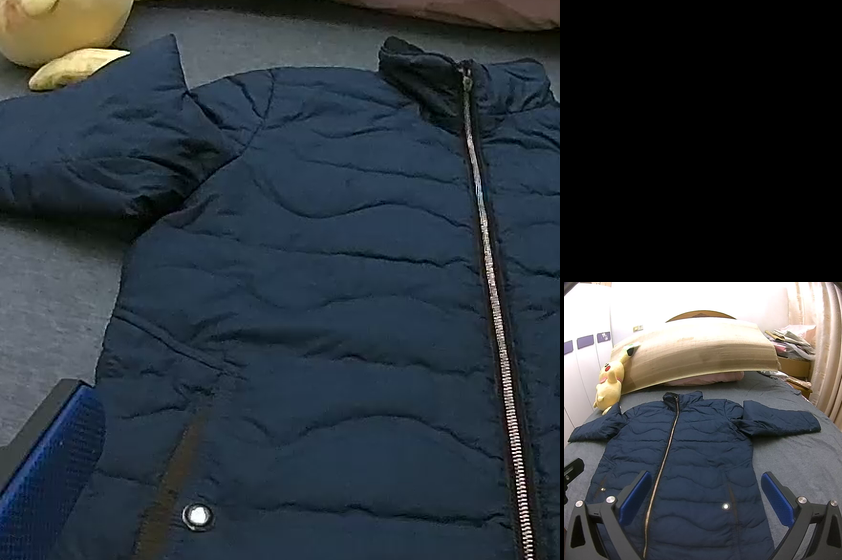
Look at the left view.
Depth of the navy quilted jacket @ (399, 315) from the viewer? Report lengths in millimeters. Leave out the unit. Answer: 327
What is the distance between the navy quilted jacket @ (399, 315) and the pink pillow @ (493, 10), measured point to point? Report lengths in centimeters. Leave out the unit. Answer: 56.2
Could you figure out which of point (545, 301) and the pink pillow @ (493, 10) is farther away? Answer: pink pillow @ (493, 10)
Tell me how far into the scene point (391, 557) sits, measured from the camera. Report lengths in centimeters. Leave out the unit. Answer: 22.2
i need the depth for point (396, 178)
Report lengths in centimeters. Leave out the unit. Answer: 41.7
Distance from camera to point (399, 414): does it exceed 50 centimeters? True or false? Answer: false
